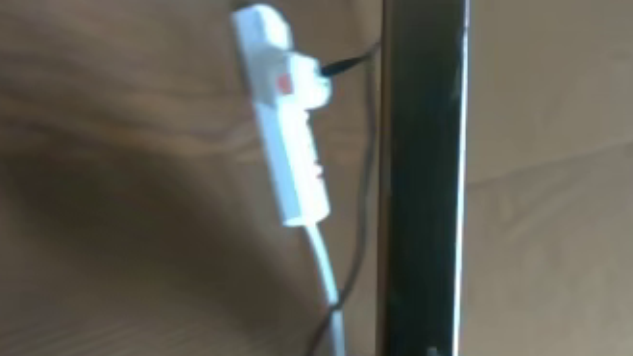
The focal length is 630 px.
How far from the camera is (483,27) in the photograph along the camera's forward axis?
91.4cm

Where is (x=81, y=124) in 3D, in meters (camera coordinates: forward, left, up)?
(0.379, 0.131, 0.031)

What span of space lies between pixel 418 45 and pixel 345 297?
1.994 ft

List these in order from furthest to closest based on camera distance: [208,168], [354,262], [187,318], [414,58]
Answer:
[354,262] → [208,168] → [187,318] → [414,58]

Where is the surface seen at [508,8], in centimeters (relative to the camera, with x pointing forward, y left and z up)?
(89.4, -28.5, 25.1)

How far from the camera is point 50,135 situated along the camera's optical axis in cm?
35.6

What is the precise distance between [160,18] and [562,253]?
65.9 cm

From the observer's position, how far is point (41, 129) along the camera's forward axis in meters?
0.351

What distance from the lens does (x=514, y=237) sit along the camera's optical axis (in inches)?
35.91

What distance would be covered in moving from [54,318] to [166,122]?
0.553ft

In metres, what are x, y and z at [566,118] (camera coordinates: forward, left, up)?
(0.862, -0.361, 0.086)

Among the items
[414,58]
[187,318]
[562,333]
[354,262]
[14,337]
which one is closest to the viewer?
[414,58]

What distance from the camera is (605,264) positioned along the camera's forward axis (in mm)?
848

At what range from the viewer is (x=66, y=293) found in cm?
33.8

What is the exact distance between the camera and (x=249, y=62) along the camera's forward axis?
1.900 ft

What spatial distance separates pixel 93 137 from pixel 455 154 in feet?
1.134

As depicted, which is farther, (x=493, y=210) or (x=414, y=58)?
(x=493, y=210)

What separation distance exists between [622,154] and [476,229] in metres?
0.243

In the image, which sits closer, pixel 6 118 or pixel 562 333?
pixel 6 118

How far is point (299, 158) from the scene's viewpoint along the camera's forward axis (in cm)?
58.1

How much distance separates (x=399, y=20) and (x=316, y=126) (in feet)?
2.115

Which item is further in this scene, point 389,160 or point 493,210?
point 493,210

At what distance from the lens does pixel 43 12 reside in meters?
0.374
